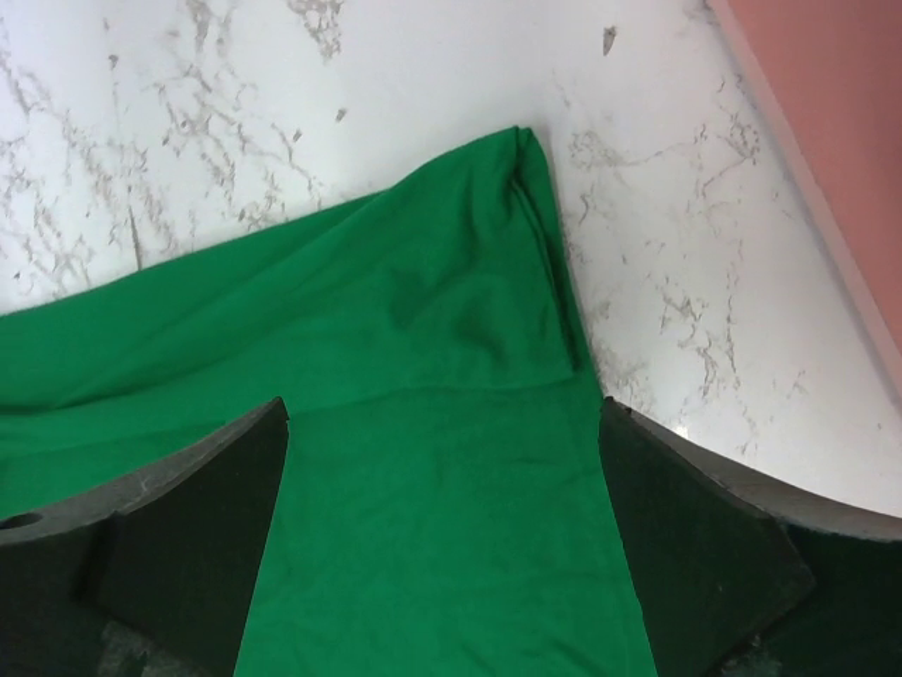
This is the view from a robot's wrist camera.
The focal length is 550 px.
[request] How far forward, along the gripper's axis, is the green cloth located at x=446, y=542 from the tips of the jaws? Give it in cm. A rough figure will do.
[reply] Still 2 centimetres.
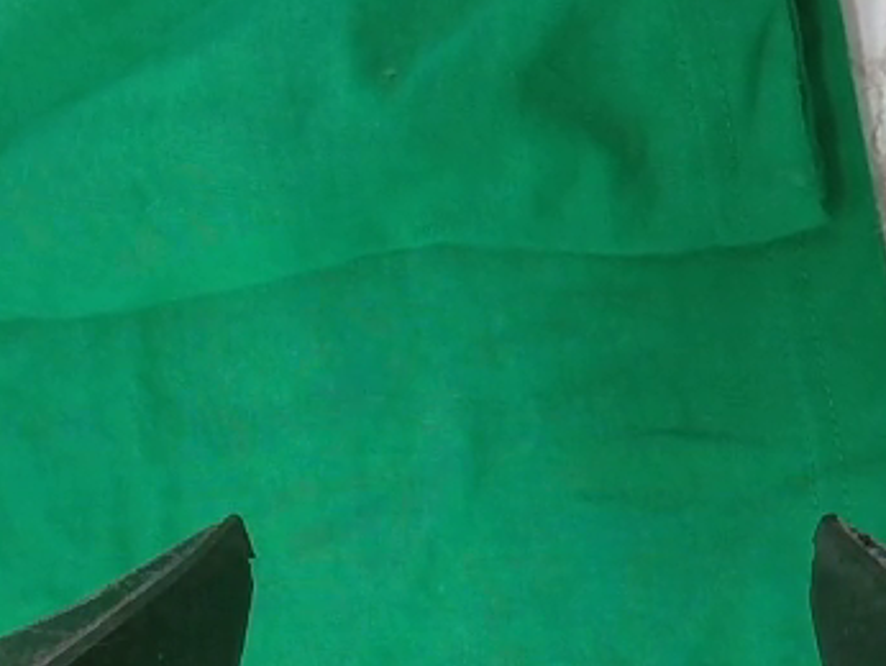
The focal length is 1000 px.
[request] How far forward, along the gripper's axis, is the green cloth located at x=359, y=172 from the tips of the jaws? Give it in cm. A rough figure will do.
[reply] Still 9 centimetres.
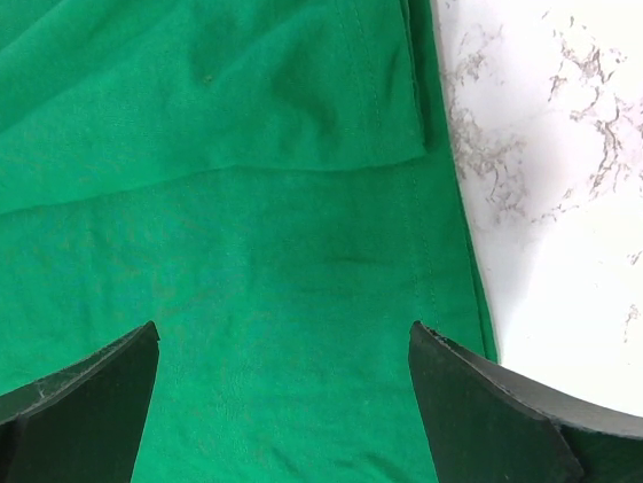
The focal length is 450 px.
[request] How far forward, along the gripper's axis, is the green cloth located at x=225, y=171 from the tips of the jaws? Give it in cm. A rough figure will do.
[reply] Still 8 centimetres.
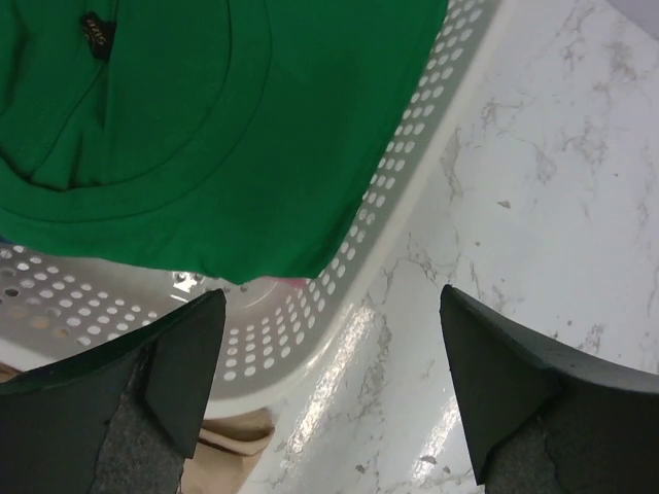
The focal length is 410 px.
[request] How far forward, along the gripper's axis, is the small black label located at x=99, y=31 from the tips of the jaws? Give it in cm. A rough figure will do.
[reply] Still 10 centimetres.
